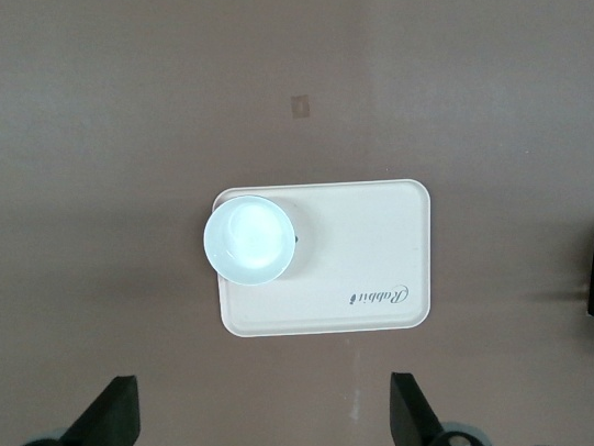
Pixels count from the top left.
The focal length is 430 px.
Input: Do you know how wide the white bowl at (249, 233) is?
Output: 11.9cm
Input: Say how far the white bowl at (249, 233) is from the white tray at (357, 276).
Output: 16.9cm
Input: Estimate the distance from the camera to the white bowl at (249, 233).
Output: 59.1cm
